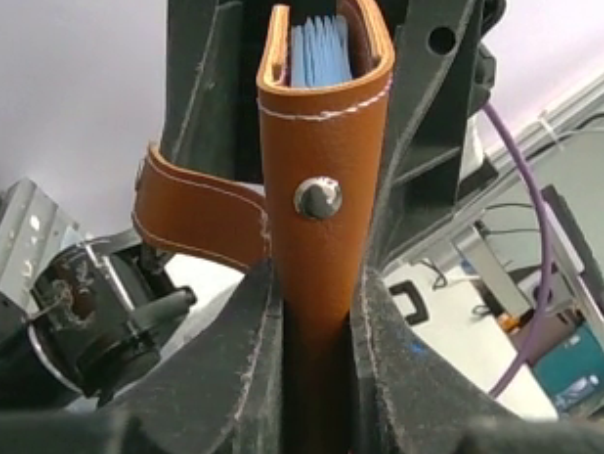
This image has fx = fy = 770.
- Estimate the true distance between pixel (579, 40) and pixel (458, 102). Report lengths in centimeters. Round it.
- 59 cm.
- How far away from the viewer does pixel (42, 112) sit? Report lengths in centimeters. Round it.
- 73 cm.
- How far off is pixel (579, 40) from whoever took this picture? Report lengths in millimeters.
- 768 mm.
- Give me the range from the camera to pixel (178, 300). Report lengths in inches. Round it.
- 19 in.
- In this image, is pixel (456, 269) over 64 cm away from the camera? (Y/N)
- Y.
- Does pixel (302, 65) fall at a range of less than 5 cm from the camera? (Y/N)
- N.
